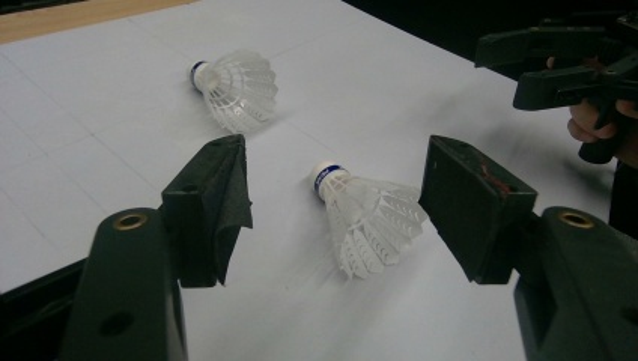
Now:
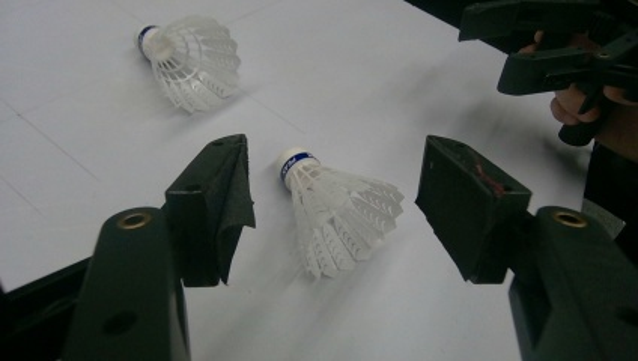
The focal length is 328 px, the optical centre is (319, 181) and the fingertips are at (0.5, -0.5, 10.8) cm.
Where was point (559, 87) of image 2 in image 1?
[571, 102]
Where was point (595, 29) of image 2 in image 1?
[603, 53]
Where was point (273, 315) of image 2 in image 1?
[308, 310]
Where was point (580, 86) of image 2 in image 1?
[592, 101]
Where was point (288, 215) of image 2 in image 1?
[321, 222]
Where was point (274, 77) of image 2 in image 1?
[306, 104]
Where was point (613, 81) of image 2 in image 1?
[623, 95]
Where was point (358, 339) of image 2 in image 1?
[390, 337]
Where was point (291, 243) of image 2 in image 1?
[324, 246]
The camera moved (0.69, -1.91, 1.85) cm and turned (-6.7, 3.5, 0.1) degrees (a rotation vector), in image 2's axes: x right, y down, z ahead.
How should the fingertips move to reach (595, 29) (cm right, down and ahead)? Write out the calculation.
In image 1: (603, 53)
Lens distortion: small
With the camera's turn undone = (603, 53) rotated by (6.7, -3.5, -0.1) degrees = (583, 14)
Parallax in y = 14 − 29 = -15 px
Pixels from centre = 14 − 181 = -167 px
Depth = (focal length × move down − pixels from centre × move ahead) / parallax = (328 × (-1.91) − (-167) × 1.85) / (-15) = (-626.48 − (-308.95)) / (-15) = -317.53 / (-15) = 21.2 cm
Right of the camera ≈ 18.0 cm
Down from the camera ≈ -9.9 cm
From the fingertips = (right, down, depth) − fingertips = (18.0, -9.9, 21.2) − (0.5, -0.5, 10.8) = (17.5, -9.4, 10.4) cm
Between the fingers? no
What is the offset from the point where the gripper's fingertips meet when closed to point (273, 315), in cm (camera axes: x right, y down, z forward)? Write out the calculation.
In image 1: (308, 310)
Lens distortion: small
With the camera's turn undone = (308, 310) rotated by (6.7, -3.5, -0.1) degrees = (289, 268)
Parallax in y = 268 − 315 = -47 px
Pixels from centre = 268 − 181 = 87 px
Depth = (focal length × move down − pixels from centre × move ahead) / parallax = (328 × (-1.91) − 87 × 1.85) / (-47) = (-626.48 − 160.95) / (-47) = -787.43 / (-47) = 16.8 cm
Right of the camera = (x − centre x) × depth / focal length = (273 − 319) × 16.8 / 328 = -2.4 cm
Down from the camera = (y − centre y) × depth / focal length = (315 − 181) × 16.8 / 328 = 6.9 cm
From the fingertips = (right, down, depth) − fingertips = (-2.4, 6.9, 16.8) − (0.5, -0.5, 10.8) = (-2.9, 7.4, 6.0) cm
Between the fingers? no
